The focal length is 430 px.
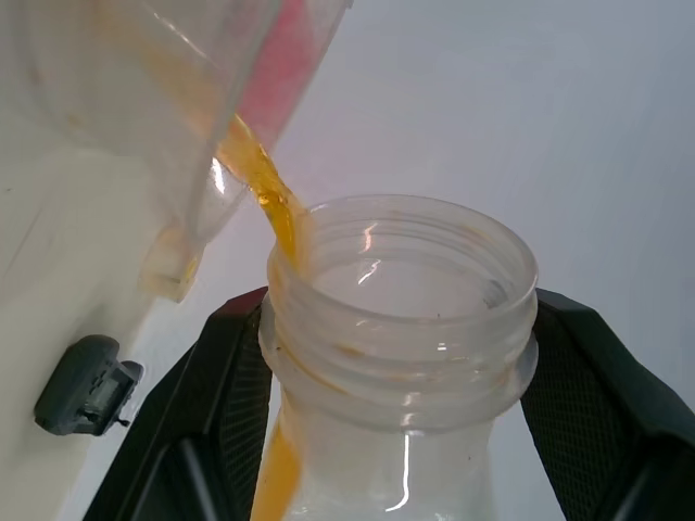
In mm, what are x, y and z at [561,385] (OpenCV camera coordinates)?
(38, 22, 73)

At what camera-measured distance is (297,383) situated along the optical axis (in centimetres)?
7.3

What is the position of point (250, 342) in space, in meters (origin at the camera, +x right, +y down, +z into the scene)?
(-0.016, 0.014, 0.073)

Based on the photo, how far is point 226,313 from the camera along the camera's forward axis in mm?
77

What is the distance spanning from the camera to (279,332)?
2.93 inches

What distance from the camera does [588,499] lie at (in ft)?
0.218

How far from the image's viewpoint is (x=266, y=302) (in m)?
0.081

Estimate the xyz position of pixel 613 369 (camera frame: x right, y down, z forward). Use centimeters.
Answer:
(4.2, 1.7, 6.5)

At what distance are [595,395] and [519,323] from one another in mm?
16

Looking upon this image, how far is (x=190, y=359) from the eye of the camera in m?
0.069

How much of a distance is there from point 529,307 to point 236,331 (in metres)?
0.053

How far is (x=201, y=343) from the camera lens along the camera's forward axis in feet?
0.235

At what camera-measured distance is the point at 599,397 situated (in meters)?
0.064

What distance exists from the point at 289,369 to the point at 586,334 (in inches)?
2.00

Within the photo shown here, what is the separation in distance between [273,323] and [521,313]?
45 millimetres

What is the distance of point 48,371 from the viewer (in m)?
0.388
